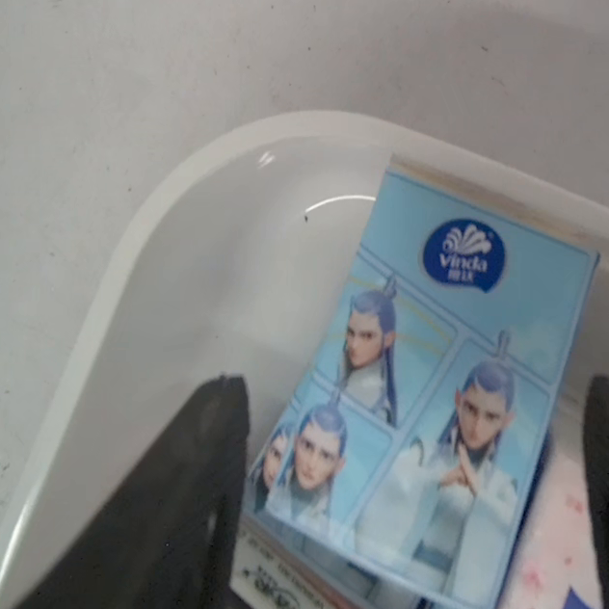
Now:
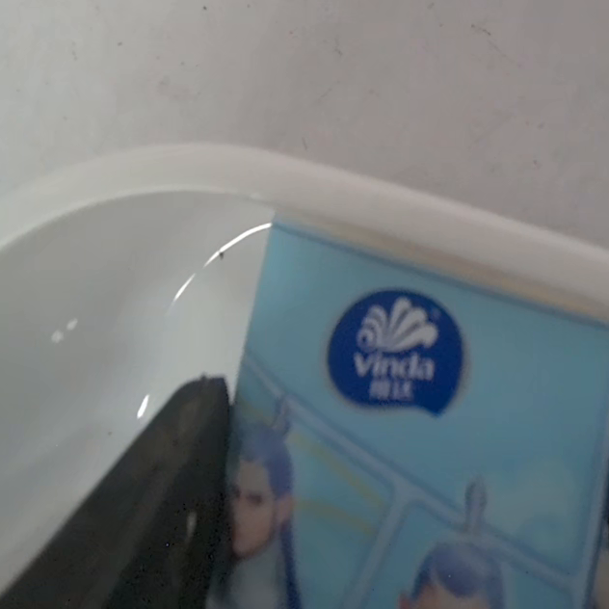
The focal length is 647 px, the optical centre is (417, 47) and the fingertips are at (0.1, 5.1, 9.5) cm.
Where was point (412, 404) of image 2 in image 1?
[472, 285]
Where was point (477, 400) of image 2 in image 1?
[510, 285]
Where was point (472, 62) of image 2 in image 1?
[491, 102]
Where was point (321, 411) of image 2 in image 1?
[416, 285]
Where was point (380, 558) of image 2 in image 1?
[445, 369]
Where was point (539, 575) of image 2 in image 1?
[533, 383]
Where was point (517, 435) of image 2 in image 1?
[530, 306]
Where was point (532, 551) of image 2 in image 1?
[531, 370]
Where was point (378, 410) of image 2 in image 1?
[451, 287]
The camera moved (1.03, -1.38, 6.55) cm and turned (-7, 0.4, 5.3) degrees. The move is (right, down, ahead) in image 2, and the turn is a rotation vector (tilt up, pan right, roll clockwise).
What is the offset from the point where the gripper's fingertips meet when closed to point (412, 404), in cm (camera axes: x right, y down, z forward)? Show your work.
Match in image 1: (472, 285)
Lens distortion: small
Without the rotation = (472, 285) rotated by (7, -0.4, -5.3) degrees = (483, 193)
Shift in y = 193 − 404 = -211 px
Pixels from centre = 193 − 47 = 146 px
Depth = (focal length × move down − pixels from centre × move ahead) / shift = (647 × (-1.38) − 146 × 6.55) / (-211) = (-892.86 − 956.3) / (-211) = -1849.16 / (-211) = 8.8 cm
Right of the camera ≈ -0.1 cm
Down from the camera ≈ 4.5 cm
Offset = (right, down, depth) − fingertips = (-0.1, 4.5, 8.8) − (0.1, 5.1, 9.5) = (-0.2, -0.6, -0.7) cm
If I closed now, would that point be between the fingertips? yes
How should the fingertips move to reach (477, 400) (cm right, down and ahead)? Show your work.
Match in image 1: (510, 285)
Lens distortion: small
Without the rotation = (510, 285) rotated by (7, -0.4, -5.3) degrees = (519, 190)
Shift in y = 190 − 400 = -210 px
Pixels from centre = 190 − 47 = 143 px
Depth = (focal length × move down − pixels from centre × move ahead) / shift = (647 × (-1.38) − 143 × 6.55) / (-210) = (-892.86 − 936.65) / (-210) = -1829.51 / (-210) = 8.7 cm
Right of the camera ≈ 0.8 cm
Down from the camera ≈ 4.4 cm
Offset = (right, down, depth) − fingertips = (0.8, 4.4, 8.7) − (0.1, 5.1, 9.5) = (0.7, -0.7, -0.8) cm
If I closed now, would that point be between the fingertips? yes
